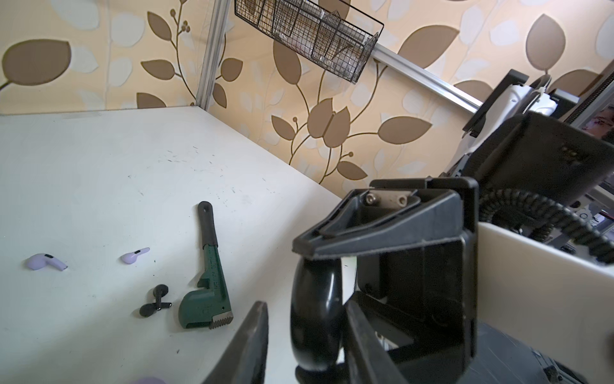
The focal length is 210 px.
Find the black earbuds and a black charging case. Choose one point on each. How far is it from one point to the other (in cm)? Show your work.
Black earbuds: at (151, 309), depth ≈ 25.6 cm
Black charging case: at (315, 316), depth ≈ 8.1 cm
Gap in the image plane ≈ 20.9 cm
Depth gap = 25.6 - 8.1 = 17.5 cm
Distance = sqrt(gap in the image plane^2 + depth gap^2) = sqrt(20.9^2 + 17.5^2) = 27.3 cm
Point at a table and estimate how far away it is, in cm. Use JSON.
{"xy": [99, 167], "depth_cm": 38.8}
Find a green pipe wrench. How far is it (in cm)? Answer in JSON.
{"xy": [207, 288], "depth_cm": 30.2}
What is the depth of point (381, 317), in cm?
12.9
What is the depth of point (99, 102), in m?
0.531
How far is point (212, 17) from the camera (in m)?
0.697
